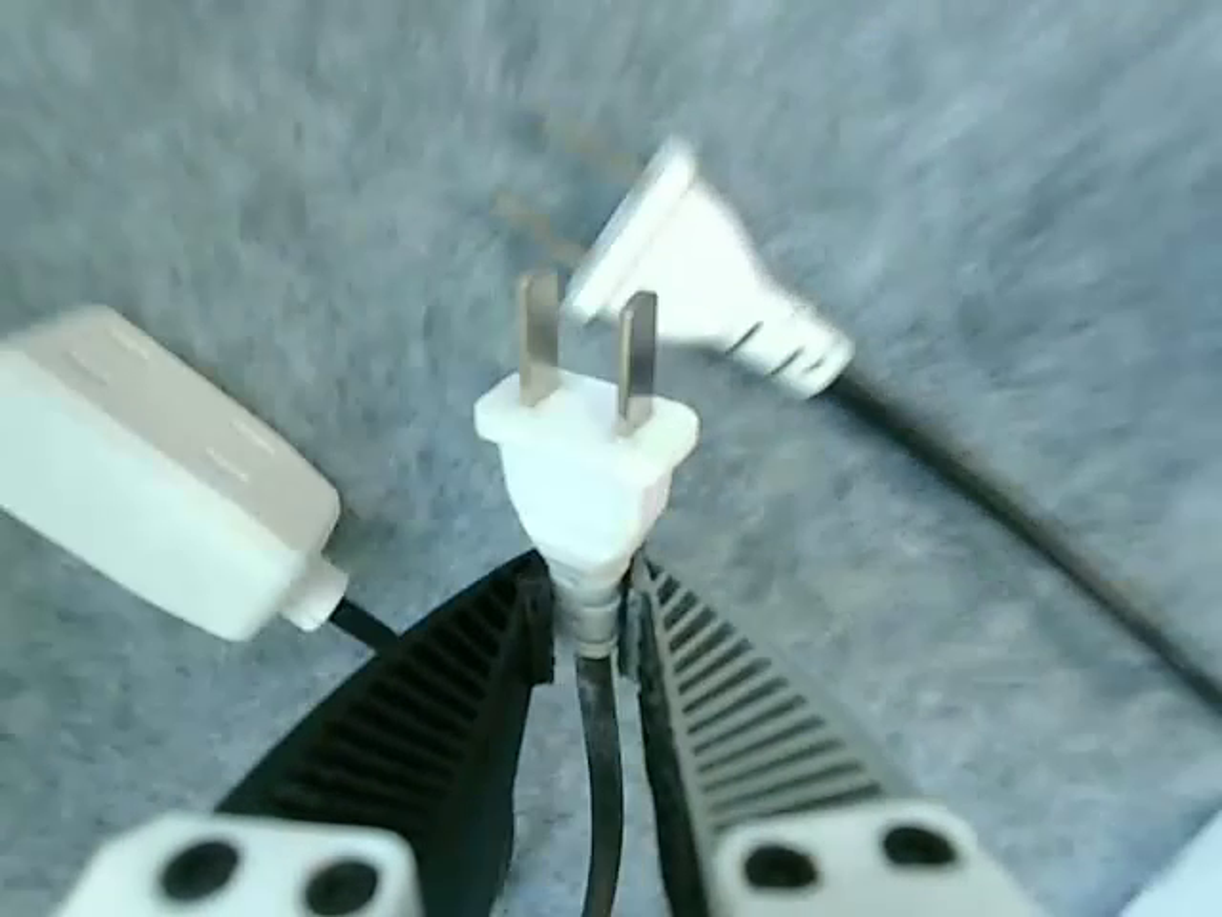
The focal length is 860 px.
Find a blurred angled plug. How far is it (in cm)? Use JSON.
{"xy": [695, 277], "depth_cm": 12.5}
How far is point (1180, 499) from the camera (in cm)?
14.6
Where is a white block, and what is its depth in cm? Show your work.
Pixel: (153, 478)
Opposite edges: (103, 574), (220, 390)
Apparent size = sqrt((220 - 103)^2 + (574 - 390)^2) = 218 px
True size: about 3.3 cm
Depth = focal length * true size / apparent size = 860 * 3.3 / 218 = 13.0 cm
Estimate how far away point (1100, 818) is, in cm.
18.1
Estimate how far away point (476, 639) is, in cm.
11.0
